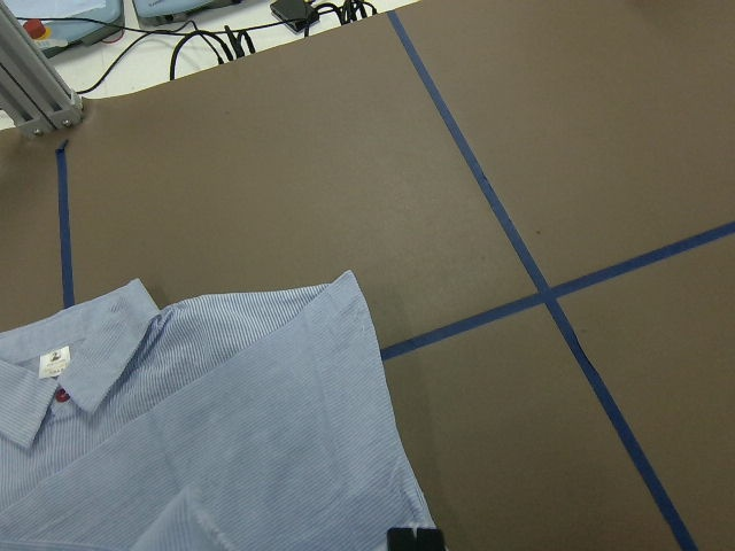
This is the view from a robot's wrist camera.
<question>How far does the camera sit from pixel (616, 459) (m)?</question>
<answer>approximately 0.371 meters</answer>
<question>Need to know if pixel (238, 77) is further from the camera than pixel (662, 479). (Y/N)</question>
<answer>Y</answer>
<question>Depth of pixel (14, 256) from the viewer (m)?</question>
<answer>approximately 0.516 meters</answer>
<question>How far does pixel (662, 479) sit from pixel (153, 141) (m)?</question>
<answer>approximately 0.555 meters</answer>
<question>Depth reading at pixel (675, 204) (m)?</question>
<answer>approximately 0.462 meters</answer>
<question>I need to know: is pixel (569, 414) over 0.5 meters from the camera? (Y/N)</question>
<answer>N</answer>
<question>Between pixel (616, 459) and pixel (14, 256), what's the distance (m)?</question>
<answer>approximately 0.558 meters</answer>
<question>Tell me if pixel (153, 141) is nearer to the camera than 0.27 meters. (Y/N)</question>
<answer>N</answer>
